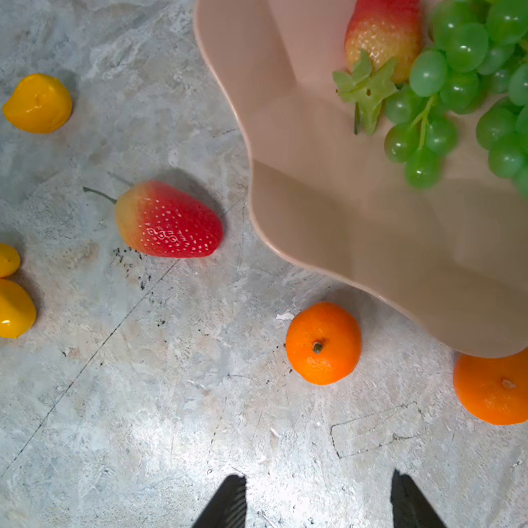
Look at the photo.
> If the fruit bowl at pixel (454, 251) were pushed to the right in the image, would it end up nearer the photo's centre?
no
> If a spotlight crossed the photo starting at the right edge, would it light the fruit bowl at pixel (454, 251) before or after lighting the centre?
before
